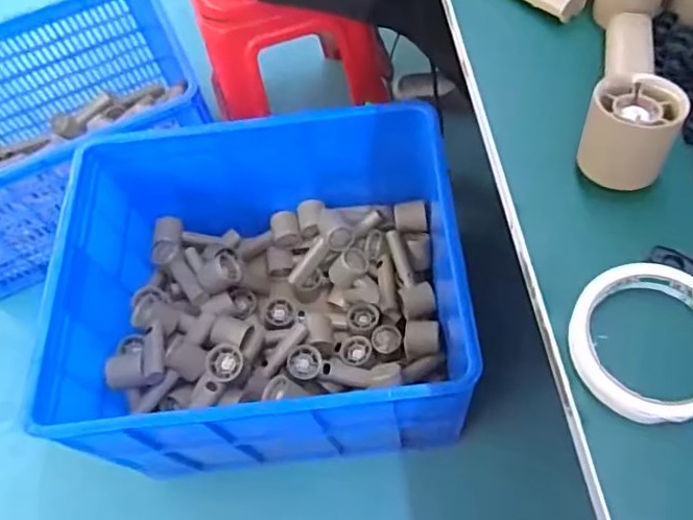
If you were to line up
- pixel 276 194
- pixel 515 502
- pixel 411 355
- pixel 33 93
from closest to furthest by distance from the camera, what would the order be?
pixel 515 502
pixel 411 355
pixel 276 194
pixel 33 93

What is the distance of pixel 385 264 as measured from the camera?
3.462 ft

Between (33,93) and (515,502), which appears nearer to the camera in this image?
(515,502)

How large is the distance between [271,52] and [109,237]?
0.665m

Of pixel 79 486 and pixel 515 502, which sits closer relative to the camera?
pixel 515 502

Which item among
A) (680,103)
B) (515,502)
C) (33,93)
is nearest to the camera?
(680,103)

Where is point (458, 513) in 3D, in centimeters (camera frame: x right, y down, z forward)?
(18.0, 40.6, 94.2)

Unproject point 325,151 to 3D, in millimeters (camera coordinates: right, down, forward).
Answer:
(-38, -196, 1077)

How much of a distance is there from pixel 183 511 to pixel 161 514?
41 mm

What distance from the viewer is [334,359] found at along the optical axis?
1.028 metres

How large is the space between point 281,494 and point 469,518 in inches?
13.29

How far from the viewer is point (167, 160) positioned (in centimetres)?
105.0

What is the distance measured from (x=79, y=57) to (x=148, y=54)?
5.72 inches

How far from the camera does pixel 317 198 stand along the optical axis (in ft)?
3.751

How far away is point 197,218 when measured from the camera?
116.0 cm

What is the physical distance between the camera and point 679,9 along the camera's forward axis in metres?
0.462

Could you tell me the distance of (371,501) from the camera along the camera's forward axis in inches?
40.02

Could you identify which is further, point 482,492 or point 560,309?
point 482,492

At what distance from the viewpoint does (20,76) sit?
1.272m

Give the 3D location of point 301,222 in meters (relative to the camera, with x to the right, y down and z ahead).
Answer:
(-0.085, -0.070, 1.123)

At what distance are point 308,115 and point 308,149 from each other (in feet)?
0.243

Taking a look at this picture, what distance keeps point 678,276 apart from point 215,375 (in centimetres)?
71.5

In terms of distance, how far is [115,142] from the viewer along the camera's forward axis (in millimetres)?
1001
